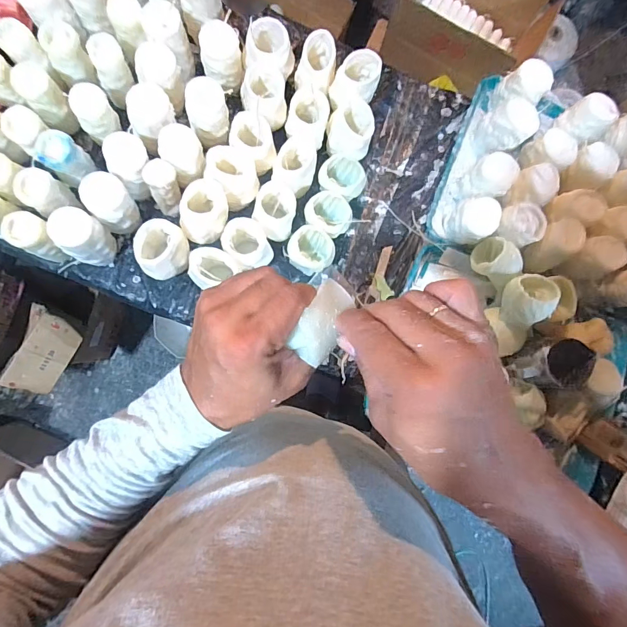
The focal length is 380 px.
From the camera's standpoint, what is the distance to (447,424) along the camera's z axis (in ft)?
0.640

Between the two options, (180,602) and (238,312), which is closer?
(180,602)

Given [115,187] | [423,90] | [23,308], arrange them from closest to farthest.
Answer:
[115,187], [423,90], [23,308]

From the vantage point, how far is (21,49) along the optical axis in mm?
562

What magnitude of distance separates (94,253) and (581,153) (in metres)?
0.805

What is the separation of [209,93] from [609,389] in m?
0.783

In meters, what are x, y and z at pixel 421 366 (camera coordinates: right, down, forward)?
(0.055, 0.027, 0.194)

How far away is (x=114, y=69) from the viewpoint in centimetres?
58.5

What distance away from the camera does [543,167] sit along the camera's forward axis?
63.8 centimetres

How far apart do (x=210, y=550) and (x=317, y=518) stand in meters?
0.067

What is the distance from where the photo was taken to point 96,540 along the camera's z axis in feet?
0.921

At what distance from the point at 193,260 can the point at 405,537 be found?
0.473 metres

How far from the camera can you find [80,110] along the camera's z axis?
55.5cm

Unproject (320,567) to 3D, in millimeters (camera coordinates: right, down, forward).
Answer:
(4, 139, 210)

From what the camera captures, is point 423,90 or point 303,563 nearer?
point 303,563

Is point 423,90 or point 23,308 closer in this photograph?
point 423,90

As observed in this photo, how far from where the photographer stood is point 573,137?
0.666 m

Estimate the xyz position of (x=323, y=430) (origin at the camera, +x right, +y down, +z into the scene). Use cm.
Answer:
(0.9, 10.2, 33.3)

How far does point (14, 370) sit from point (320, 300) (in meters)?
0.855

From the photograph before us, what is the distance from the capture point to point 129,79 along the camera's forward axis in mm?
616

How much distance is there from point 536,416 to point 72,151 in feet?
2.729

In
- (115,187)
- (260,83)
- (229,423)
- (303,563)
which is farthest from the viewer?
(260,83)

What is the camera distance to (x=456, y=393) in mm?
192
